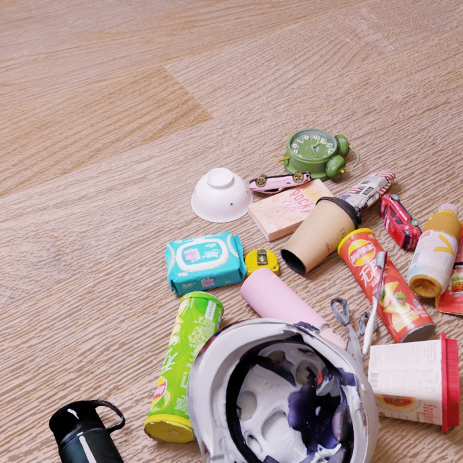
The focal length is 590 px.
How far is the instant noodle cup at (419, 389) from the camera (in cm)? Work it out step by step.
Edge pixels: (443, 332), (443, 432)
True span across the view ≈ 14.2 cm
Apparent span = 432 − 332 = 100 px
Distance from the camera = focal length × true span ÷ apparent span = 590 × 14.2 ÷ 100 = 83.8 cm
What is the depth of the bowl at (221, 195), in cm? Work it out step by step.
Edge pixels: (191, 197), (252, 197)
True span across the view ≈ 11.6 cm
Apparent span = 252 − 191 = 61 px
Distance from the camera = focal length × true span ÷ apparent span = 590 × 11.6 ÷ 61 = 112.2 cm
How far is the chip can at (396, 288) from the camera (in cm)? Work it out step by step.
Edge pixels: (351, 231), (420, 341)
True span across the view ≈ 21.2 cm
Apparent span = √((420 − 351)² + (341 − 231)²) = 130 px
Distance from the camera = focal length × true span ÷ apparent span = 590 × 21.2 ÷ 130 = 96.2 cm
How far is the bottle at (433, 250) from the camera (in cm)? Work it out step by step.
Edge pixels: (452, 204), (421, 297)
True span across the view ≈ 16.8 cm
Apparent span = √((452 − 421)² + (297 − 204)²) = 98 px
Distance from the camera = focal length × true span ÷ apparent span = 590 × 16.8 ÷ 98 = 101.1 cm
